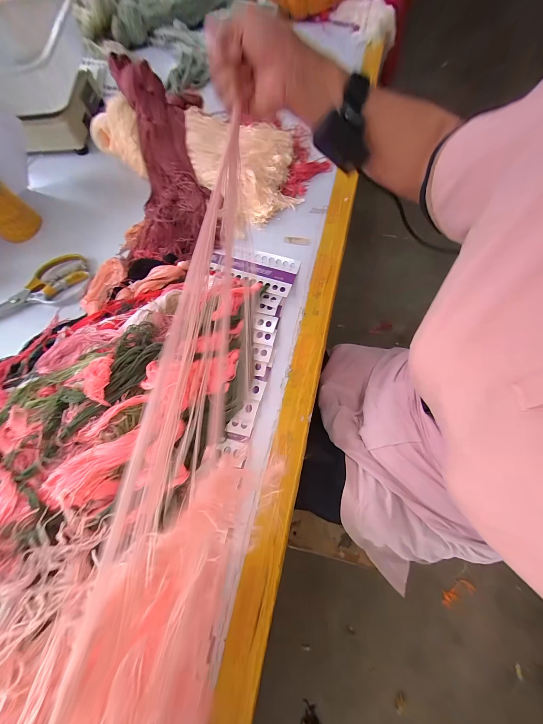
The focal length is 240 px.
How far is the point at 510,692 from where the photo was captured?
0.700 m

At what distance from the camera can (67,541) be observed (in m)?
0.255

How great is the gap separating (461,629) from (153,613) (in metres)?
1.220

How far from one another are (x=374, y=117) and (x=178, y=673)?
54.3 centimetres

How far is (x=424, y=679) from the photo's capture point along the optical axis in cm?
74.6

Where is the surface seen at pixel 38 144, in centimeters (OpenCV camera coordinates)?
(-52.5, -49.1, 54.7)

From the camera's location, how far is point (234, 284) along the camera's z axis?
0.406 meters

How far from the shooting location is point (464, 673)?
0.745 m

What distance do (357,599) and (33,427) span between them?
3.883ft

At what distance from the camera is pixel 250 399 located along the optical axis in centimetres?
35.5

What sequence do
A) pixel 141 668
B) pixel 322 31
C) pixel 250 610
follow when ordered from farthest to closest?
1. pixel 322 31
2. pixel 250 610
3. pixel 141 668

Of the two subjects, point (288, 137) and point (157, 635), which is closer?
point (157, 635)

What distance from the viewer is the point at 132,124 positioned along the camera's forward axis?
1.584 ft

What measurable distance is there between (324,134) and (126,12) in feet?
3.322

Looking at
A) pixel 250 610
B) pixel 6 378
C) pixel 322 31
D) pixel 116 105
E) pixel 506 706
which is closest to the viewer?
pixel 250 610

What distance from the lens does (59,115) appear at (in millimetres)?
501

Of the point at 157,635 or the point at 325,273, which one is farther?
the point at 325,273

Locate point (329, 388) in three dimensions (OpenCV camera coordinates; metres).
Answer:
(0.101, 0.047, 0.425)

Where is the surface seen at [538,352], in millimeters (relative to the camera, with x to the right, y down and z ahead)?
(174, -6, 158)

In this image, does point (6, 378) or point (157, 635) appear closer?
point (157, 635)

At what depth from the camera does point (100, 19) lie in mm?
688

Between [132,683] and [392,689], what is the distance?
3.600ft

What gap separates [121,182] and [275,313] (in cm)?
48.4
